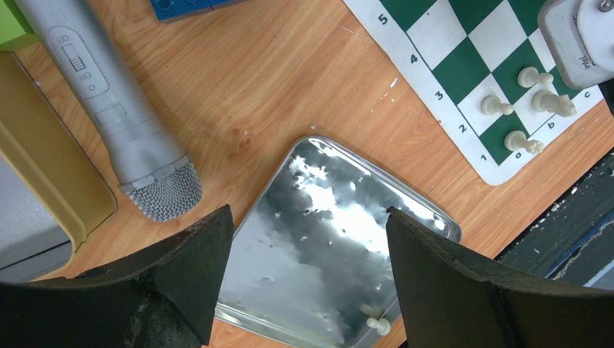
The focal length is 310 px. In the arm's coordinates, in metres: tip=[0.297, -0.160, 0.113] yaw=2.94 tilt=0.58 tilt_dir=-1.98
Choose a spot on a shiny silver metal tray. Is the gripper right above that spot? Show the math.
Shiny silver metal tray: pixel (308, 284)
Where the gripper would land: (292, 159)
Error right in the picture ≈ 0.014 m
Error up in the picture ≈ -0.122 m
Picture right, in the arm's axes = (cos(yaw), sin(yaw)) = (cos(2.94), sin(2.94)) = (-0.980, 0.200)
Picture up, in the arm's axes = (-sin(yaw), cos(yaw)) = (-0.200, -0.980)
Move = error right × picture right + error up × picture up = 0.014 × (-0.980, 0.200) + (-0.122) × (-0.200, -0.980) = (0.011, 0.122) m
Target = tip + move = (0.297, -0.160) + (0.011, 0.122) = (0.308, -0.038) m
Distance to move = √(0.011² + 0.122²) = 0.122 m
Lined up (within 0.02 m)? 0.122 ≥ 0.02, so no
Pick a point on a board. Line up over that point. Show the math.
Board: pixel (459, 45)
Where the gripper would land: (292, 159)
Error right in the picture ≈ 0.127 m
Error up in the picture ≈ 0.086 m
Picture right, in the arm's axes = (cos(yaw), sin(yaw)) = (cos(2.94), sin(2.94)) = (-0.980, 0.200)
Picture up, in the arm's axes = (-sin(yaw), cos(yaw)) = (-0.200, -0.980)
Move = error right × picture right + error up × picture up = 0.127 × (-0.980, 0.200) + 0.086 × (-0.200, -0.980) = (-0.142, -0.059) m
Target = tip + move = (0.297, -0.160) + (-0.142, -0.059) = (0.155, -0.219) m
Distance to move = √((-0.142)² + (-0.059)²) = 0.154 m
Lined up already (within 0.02 m)? 0.154 ≥ 0.02, so no
